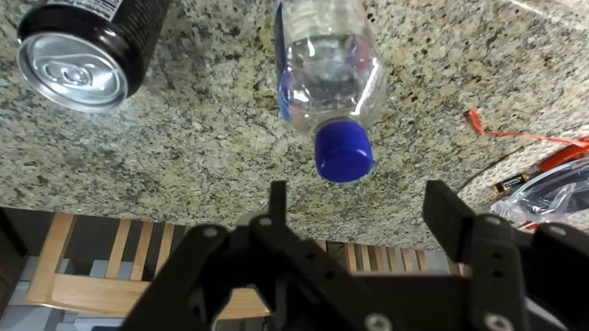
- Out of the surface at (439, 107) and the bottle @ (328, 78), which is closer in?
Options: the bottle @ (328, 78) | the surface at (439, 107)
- the bottle @ (328, 78)
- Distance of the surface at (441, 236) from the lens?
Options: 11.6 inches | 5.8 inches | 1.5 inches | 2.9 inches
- 5.8 inches
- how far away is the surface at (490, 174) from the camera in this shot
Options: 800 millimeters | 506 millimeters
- 506 millimeters
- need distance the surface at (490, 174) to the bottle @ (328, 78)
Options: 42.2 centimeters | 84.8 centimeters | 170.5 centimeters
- 42.2 centimeters
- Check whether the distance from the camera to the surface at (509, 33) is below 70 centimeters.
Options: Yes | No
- Yes
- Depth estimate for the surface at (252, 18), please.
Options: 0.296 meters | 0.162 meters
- 0.296 meters
